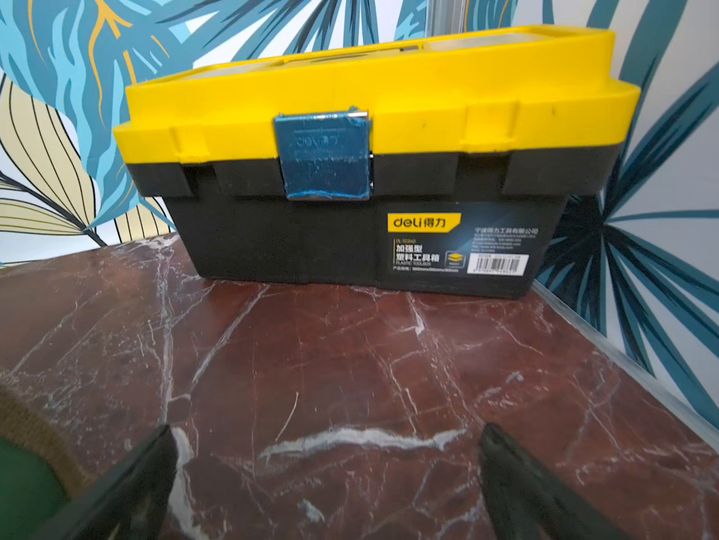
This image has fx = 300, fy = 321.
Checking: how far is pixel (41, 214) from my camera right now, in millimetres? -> 377 millimetres
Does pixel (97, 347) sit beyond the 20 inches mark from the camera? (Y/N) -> N
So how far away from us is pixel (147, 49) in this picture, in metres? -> 0.334 metres
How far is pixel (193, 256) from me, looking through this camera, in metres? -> 0.302 metres
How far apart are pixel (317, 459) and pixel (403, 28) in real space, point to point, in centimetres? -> 48.2 centimetres
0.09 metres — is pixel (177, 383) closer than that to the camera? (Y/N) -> N
